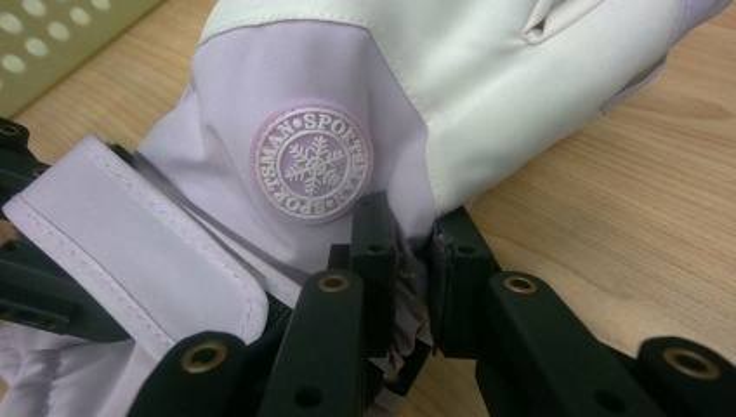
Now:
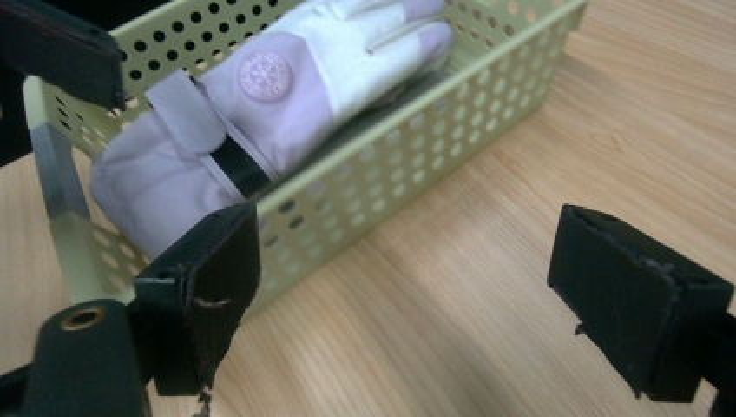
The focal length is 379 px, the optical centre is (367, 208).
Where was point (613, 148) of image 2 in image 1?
out of view
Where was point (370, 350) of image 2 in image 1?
[129, 101]
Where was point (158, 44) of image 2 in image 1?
out of view
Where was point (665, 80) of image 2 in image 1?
out of view
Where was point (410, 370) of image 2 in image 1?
[163, 103]
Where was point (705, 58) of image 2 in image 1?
out of view
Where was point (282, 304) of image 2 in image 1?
[48, 97]
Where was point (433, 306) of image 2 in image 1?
[184, 58]
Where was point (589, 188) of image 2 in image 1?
out of view
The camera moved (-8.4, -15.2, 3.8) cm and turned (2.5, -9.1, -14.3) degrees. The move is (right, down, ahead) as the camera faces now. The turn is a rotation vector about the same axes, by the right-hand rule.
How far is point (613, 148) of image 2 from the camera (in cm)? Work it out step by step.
Match in image 1: out of view, so can't triangulate
Depth by eye ≈ 23.8 cm
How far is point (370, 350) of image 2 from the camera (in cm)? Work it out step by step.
Match in image 1: (129, 101)
Lens distortion: small
Corrected for the turn = (129, 101) rotated by (-2.5, 9.1, 14.3) degrees = (236, 82)
Shift in y = 82 - 350 = -268 px
Pixels from centre = 82 - 208 = -126 px
Depth = (focal length · move down - pixels from centre · move ahead) / shift = (379 · (-15.2) - (-126) · 3.8) / (-268) = (-5760.8 - (-478.8)) / (-268) = -5282 / (-268) = 19.7 cm
